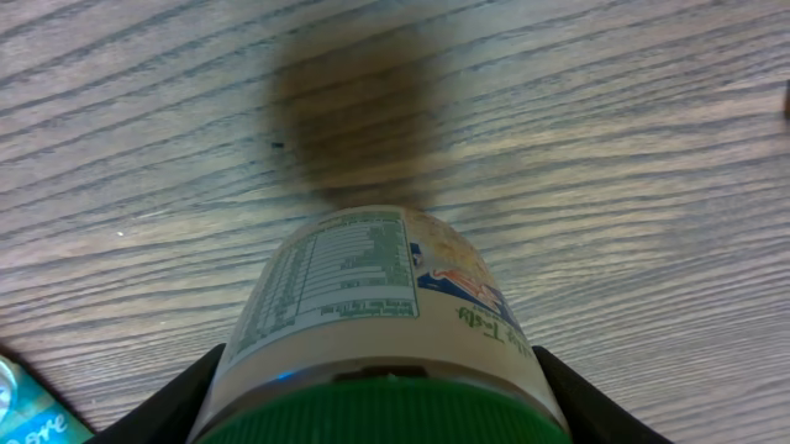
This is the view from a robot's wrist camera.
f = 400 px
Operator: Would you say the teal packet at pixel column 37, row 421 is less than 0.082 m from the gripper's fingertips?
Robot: No
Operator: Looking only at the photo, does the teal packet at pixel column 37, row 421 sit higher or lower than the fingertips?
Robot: Lower
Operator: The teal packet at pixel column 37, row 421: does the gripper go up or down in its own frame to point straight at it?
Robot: Down
